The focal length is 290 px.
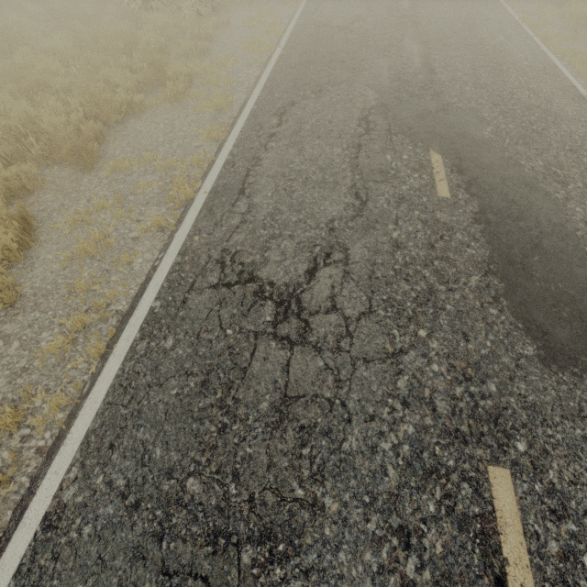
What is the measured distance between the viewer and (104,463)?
251 centimetres

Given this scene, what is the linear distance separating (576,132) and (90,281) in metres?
8.60

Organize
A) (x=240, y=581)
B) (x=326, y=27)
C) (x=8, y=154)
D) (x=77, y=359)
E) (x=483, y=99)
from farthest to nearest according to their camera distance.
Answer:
(x=326, y=27), (x=483, y=99), (x=8, y=154), (x=77, y=359), (x=240, y=581)

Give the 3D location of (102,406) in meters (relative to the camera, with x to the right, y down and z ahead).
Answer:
(-1.82, 1.08, 2.79)

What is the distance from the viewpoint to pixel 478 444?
249 cm

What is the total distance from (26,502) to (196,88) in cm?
819

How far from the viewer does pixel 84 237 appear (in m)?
4.30

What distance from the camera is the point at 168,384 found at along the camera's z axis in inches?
113

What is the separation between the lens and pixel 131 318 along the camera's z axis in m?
3.35

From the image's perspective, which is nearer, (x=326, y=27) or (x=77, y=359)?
(x=77, y=359)

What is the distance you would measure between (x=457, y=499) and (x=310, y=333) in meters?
1.81

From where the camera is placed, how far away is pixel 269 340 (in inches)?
122

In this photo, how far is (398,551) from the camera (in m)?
2.11

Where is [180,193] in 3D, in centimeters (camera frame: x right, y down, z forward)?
(-186, -165, 482)

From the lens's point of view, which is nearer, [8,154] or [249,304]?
[249,304]

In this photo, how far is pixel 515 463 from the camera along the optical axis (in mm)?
2408

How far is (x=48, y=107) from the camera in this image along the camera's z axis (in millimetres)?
5730

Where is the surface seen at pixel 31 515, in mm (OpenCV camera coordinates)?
(-2086, 1764, 2338)

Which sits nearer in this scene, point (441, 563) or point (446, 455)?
point (441, 563)

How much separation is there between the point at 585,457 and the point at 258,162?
5.34 meters

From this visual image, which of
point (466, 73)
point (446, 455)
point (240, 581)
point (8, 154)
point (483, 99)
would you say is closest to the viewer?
point (240, 581)

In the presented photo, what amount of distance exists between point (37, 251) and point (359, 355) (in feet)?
15.1

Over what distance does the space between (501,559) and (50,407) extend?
3.97 metres
